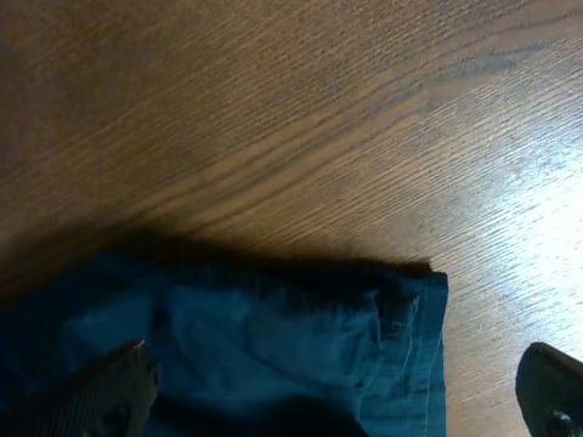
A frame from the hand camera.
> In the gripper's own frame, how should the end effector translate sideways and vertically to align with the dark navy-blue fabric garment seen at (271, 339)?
It's 3.1 centimeters left and 5.7 centimeters down.
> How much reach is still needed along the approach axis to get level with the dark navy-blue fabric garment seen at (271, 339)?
7.1 centimeters ahead.
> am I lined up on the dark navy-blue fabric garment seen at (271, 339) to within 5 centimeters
No
